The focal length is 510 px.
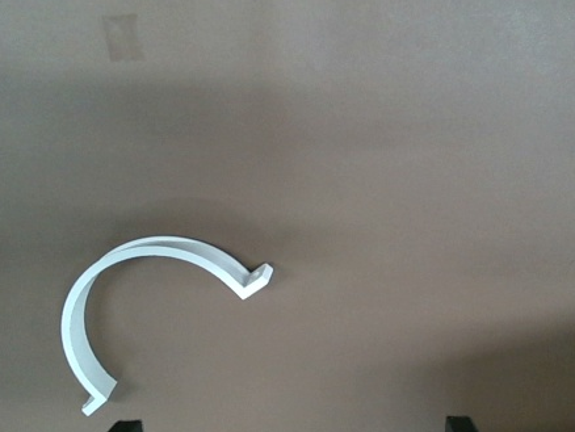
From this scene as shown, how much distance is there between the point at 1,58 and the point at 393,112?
27.0cm

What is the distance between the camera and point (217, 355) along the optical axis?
0.425 meters

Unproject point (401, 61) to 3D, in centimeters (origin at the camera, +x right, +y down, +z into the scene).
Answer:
(7.8, -10.6, 34.7)

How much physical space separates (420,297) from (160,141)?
0.231 metres

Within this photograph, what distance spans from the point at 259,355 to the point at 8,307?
20.4cm

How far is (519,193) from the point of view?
1.209 ft

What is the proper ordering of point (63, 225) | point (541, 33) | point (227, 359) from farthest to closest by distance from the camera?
point (227, 359), point (63, 225), point (541, 33)

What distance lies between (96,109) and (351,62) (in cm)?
18.1

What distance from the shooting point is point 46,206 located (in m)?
0.395

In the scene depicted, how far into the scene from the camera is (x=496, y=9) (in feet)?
1.092

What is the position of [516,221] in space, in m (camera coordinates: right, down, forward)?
(0.175, 0.004, 0.375)

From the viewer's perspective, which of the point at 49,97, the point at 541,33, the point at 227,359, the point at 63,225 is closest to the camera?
the point at 541,33

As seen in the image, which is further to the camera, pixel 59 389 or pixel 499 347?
pixel 59 389

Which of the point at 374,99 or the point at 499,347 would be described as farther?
the point at 499,347

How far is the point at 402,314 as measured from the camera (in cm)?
40.3

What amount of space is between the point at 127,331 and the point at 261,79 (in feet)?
0.752

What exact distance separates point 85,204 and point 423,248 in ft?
0.842

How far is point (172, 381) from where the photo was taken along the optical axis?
435 millimetres

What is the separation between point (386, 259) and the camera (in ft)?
1.280

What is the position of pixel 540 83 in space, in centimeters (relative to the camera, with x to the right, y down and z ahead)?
(17.7, -9.3, 34.4)

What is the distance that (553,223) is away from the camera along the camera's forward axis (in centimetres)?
37.4

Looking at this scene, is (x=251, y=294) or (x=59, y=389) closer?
(x=251, y=294)

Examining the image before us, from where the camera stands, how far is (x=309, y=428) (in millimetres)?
442
